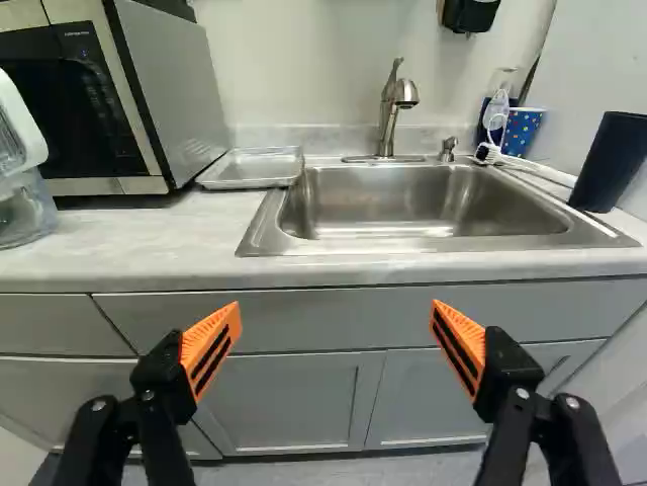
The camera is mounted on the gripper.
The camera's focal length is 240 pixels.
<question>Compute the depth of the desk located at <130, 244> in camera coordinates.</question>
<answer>0.374 m</answer>
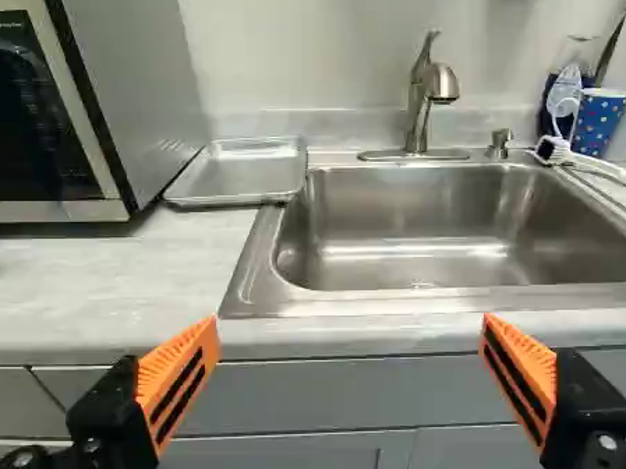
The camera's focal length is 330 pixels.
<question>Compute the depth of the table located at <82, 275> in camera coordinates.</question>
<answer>0.457 m</answer>
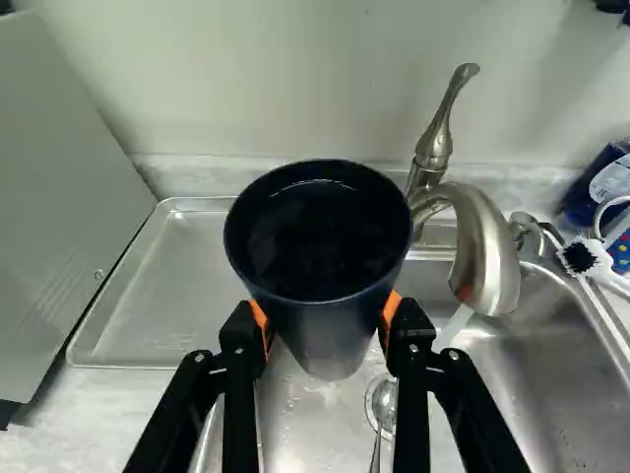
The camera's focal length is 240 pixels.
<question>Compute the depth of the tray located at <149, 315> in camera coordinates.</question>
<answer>0.345 m</answer>
